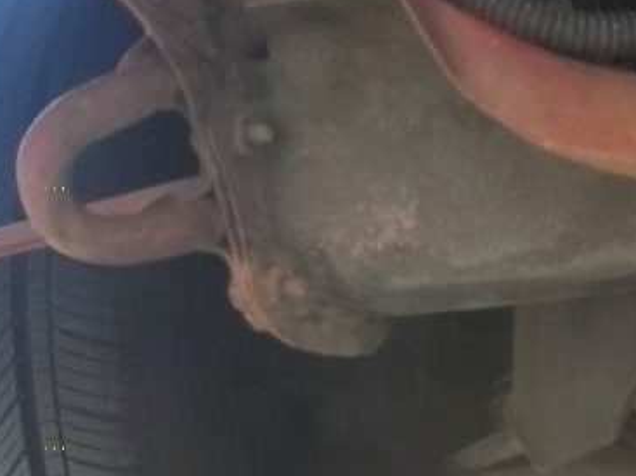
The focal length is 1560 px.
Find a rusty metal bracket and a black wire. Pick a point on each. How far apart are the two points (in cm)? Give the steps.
Rusty metal bracket: pixel (78, 135), depth ≈ 81.0 cm
Black wire: pixel (551, 11), depth ≈ 72.6 cm
Difference across the image ≈ 24.8 cm
Depth difference = 81.0 − 72.6 = 8.4 cm
Straight-line distance = √(difference across the image² + depth difference²) = √(24.8² + 8.4²) = 26.2 cm
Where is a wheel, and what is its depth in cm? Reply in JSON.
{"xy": [92, 442], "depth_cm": 102.5}
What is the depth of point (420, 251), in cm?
80.8
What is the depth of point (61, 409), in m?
1.016
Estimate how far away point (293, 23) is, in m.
0.785
